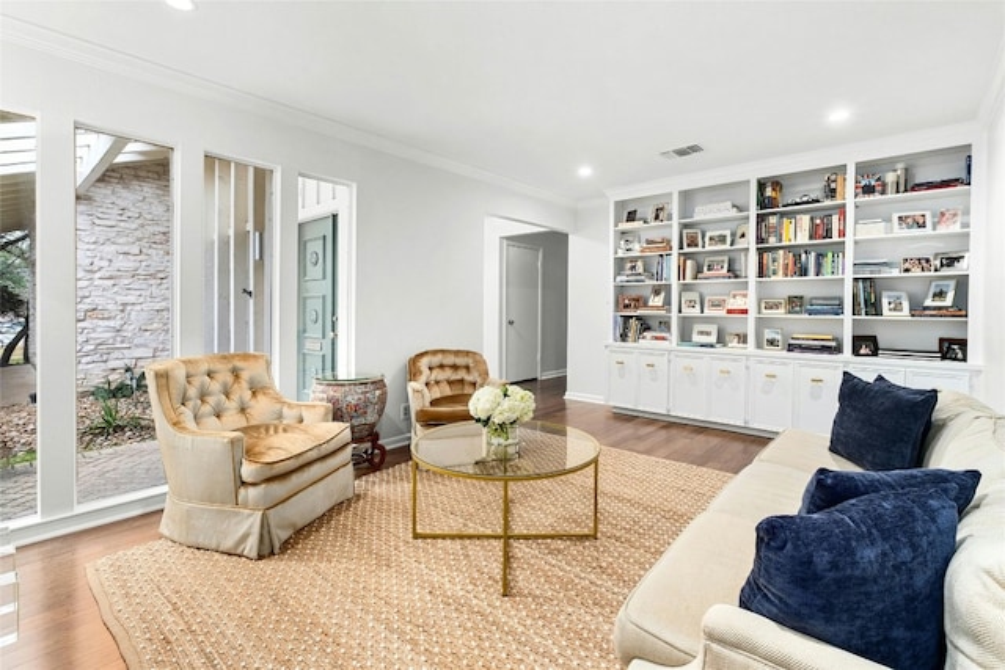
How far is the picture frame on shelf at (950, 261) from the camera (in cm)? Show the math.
Endpoints: (933, 262), (968, 260)
True size ~ 26.5 cm
Apparent size = sqrt((968 - 933)**2 + (262 - 260)**2) = 35 px
Focal length ~ 500 px
Distance from the camera = focal length * true size / apparent size = 500 * 26.5 / 35 = 378.6 cm
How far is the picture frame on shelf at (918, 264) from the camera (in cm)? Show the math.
Endpoints: (900, 266), (933, 264)
True size ~ 25.3 cm
Apparent size = sqrt((933 - 900)**2 + (266 - 264)**2) = 33 px
Distance from the camera = focal length * true size / apparent size = 500 * 25.3 / 33 = 383.3 cm
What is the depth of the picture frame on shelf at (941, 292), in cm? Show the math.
Endpoints: (924, 307), (956, 280)
True size ~ 31.4 cm
Apparent size = sqrt((956 - 924)**2 + (307 - 280)**2) = 42 px
Distance from the camera = focal length * true size / apparent size = 500 * 31.4 / 42 = 373.8 cm
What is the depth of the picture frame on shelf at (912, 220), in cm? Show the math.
Endpoints: (892, 222), (932, 220)
True size ~ 31.2 cm
Apparent size = sqrt((932 - 892)**2 + (222 - 220)**2) = 40 px
Distance from the camera = focal length * true size / apparent size = 500 * 31.2 / 40 = 390.0 cm
